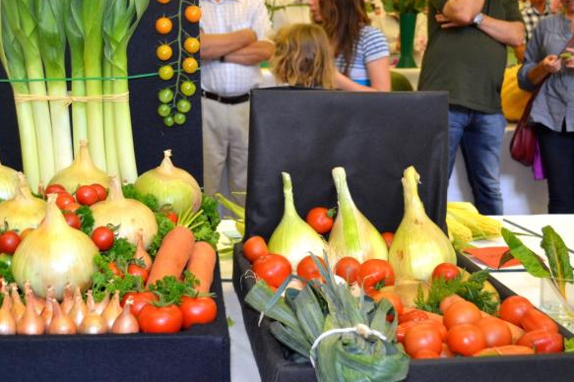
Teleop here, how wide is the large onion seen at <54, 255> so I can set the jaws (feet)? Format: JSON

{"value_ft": 0.6}

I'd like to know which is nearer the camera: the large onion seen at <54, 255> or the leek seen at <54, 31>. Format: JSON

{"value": "large onion"}

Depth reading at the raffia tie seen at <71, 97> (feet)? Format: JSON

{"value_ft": 11.0}

